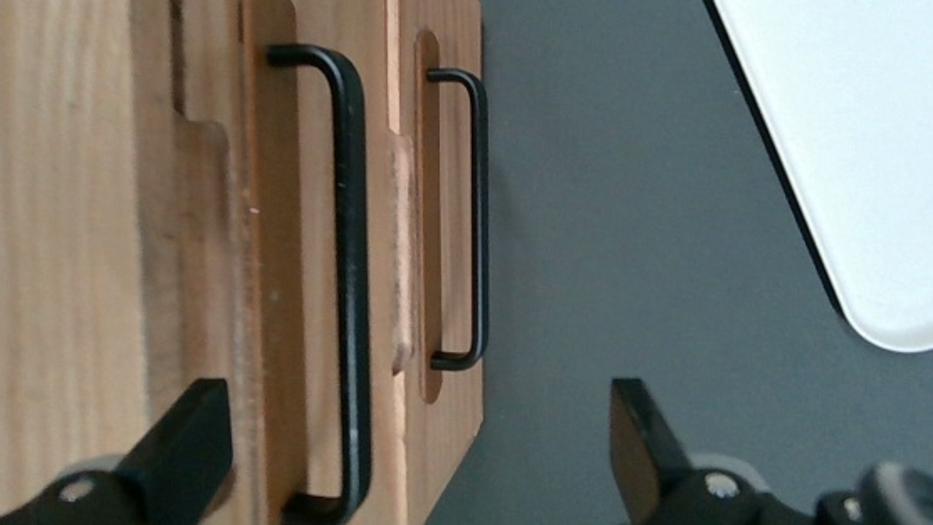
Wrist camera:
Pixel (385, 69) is 16.2 cm above the table.
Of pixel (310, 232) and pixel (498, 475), pixel (498, 475) is lower.
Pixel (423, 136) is 13.8 cm above the table.
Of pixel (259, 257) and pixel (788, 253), pixel (788, 253) is lower.
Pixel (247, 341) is 29.5 cm above the table.
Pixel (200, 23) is 30.7 cm above the table.
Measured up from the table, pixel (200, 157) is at 31.1 cm.
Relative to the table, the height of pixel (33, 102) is 33.7 cm.
